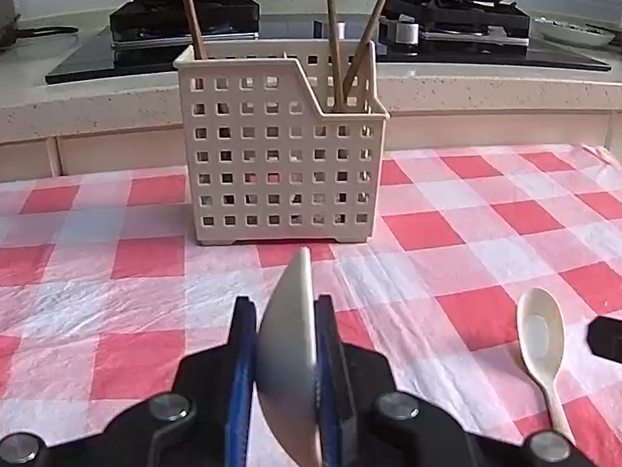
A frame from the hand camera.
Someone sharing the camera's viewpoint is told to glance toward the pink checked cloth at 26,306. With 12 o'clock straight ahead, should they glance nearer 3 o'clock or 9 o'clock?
9 o'clock

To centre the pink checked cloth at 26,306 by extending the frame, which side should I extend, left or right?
left

